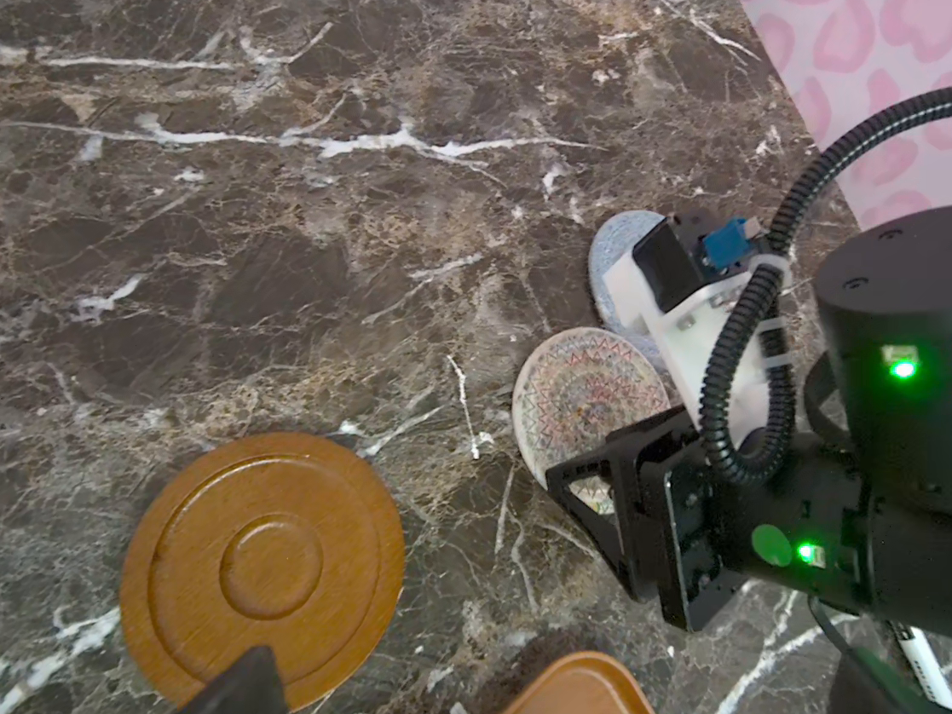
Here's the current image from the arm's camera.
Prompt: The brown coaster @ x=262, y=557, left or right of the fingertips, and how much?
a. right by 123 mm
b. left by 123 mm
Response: b. left by 123 mm

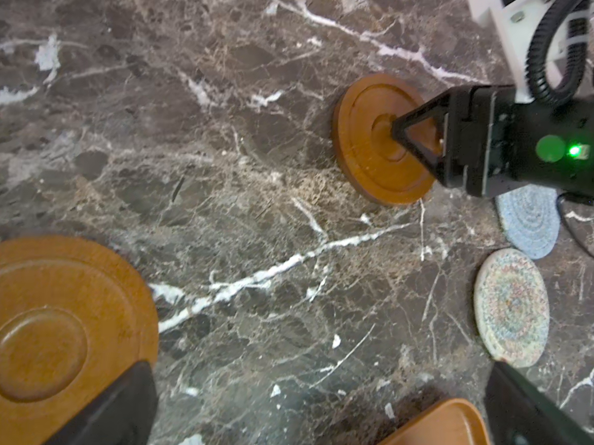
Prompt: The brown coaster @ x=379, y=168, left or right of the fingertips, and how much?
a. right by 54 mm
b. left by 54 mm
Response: a. right by 54 mm

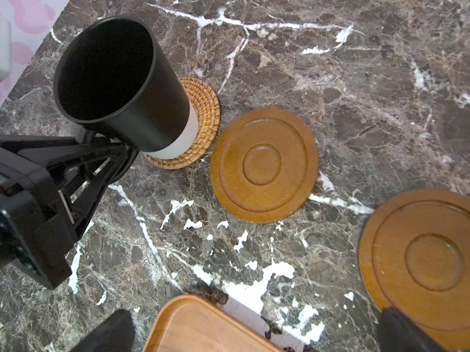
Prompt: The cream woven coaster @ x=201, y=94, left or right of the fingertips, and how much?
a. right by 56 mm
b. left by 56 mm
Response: b. left by 56 mm

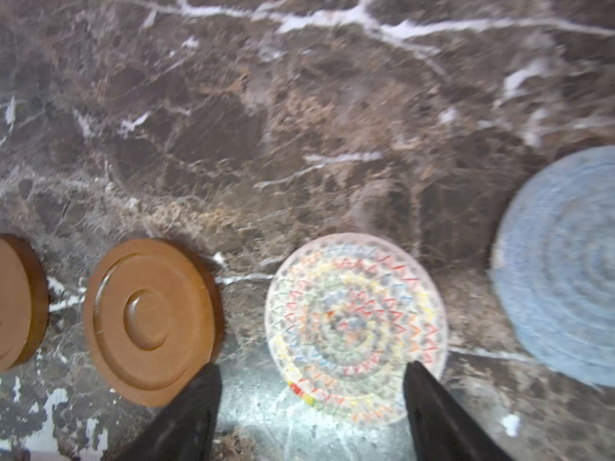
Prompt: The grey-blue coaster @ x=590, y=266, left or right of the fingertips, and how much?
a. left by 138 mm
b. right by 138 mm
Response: b. right by 138 mm

